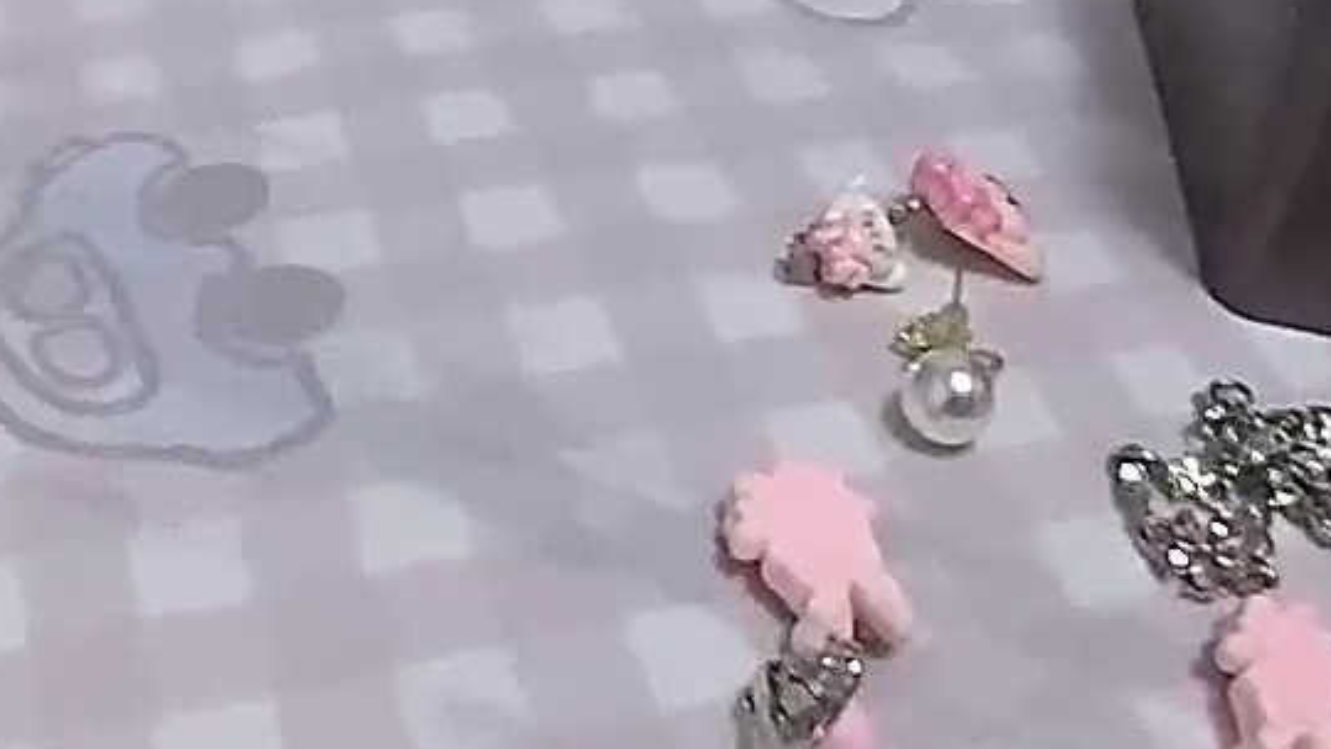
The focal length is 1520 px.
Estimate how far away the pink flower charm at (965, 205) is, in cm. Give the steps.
Physical span: about 2.0 cm
Edge pixels: (913, 174), (1042, 251)
Span in the image = sqrt((1042 - 913)^2 + (251 - 174)^2) = 150 px
Depth = focal length * physical span / span in the image = 1520 * 2.0 / 150 = 20.3 cm
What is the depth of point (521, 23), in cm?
22.5
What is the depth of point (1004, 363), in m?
0.18
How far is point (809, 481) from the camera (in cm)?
16.3
